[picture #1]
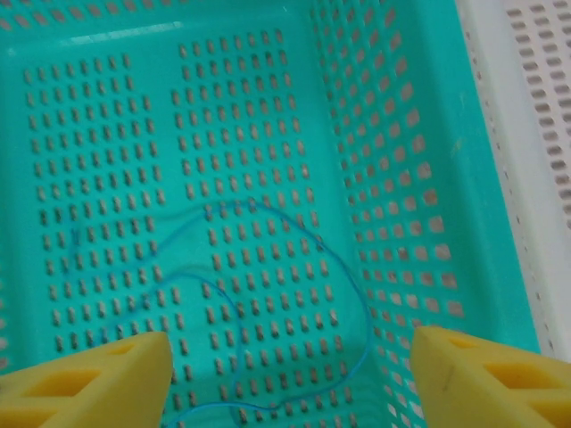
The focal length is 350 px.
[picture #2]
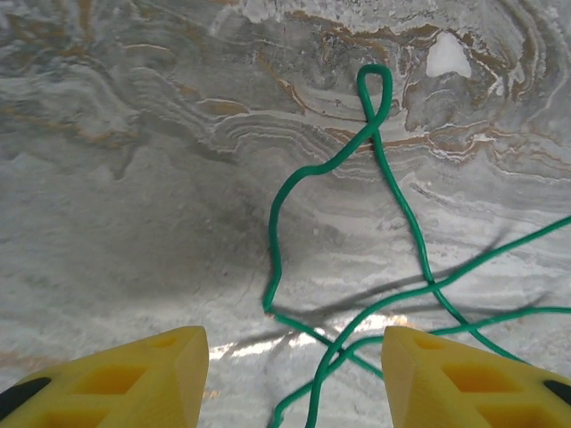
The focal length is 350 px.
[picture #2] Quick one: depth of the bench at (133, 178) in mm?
118 mm

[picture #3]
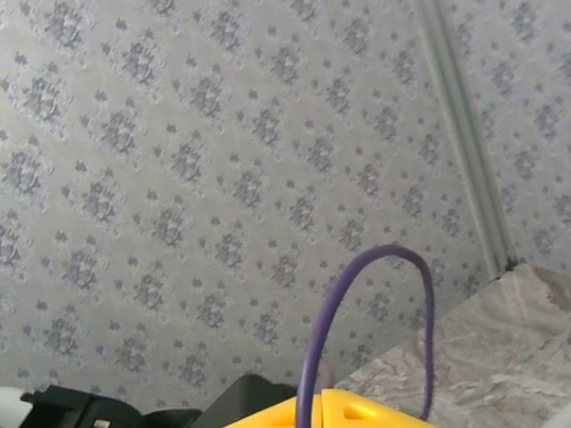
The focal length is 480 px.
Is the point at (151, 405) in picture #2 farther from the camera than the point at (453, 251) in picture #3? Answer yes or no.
no

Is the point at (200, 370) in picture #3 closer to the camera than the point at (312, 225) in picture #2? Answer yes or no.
no

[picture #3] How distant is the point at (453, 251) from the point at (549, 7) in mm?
384 mm

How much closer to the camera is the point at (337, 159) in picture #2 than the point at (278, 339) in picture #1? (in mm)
72 mm

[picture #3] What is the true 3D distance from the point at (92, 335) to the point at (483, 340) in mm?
506 mm

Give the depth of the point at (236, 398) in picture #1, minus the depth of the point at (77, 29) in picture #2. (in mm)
94 mm

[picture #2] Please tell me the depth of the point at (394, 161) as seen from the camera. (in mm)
141 mm

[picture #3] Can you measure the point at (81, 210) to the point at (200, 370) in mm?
264 mm

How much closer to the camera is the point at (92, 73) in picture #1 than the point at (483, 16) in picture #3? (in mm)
414 mm

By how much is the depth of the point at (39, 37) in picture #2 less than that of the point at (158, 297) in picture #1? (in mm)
101 mm

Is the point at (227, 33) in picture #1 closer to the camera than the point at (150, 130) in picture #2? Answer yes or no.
no

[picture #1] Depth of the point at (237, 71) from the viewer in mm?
221 mm

